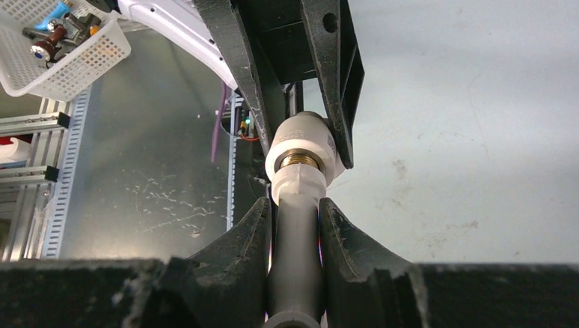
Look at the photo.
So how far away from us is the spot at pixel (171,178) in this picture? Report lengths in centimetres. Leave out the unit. 62.4
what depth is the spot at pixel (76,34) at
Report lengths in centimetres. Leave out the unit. 75.7
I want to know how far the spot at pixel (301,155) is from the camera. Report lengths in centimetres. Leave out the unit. 16.2
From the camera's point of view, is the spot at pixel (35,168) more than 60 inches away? nope
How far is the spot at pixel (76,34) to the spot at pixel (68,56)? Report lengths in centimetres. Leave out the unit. 17.8
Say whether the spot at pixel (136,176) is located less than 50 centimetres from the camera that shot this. nope
